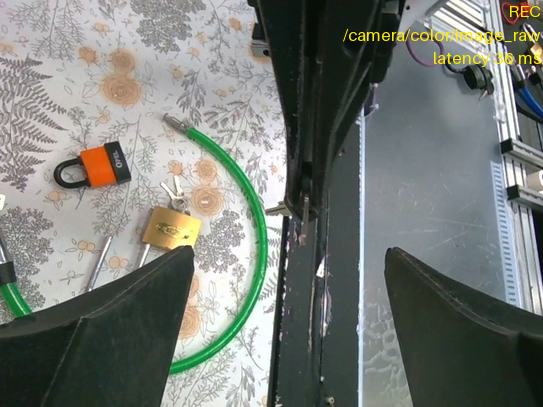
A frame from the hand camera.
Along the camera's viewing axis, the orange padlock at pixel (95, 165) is forty-one centimetres out.
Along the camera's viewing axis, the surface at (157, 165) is forty-five centimetres out.
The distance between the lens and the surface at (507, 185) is seventy-five centimetres.
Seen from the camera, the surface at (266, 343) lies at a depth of forty-five centimetres.
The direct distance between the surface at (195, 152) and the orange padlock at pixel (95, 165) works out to twelve centimetres.
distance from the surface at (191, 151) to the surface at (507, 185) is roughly sixty-seven centimetres
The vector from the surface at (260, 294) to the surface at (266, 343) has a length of six centimetres.
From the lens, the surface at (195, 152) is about forty-eight centimetres away.
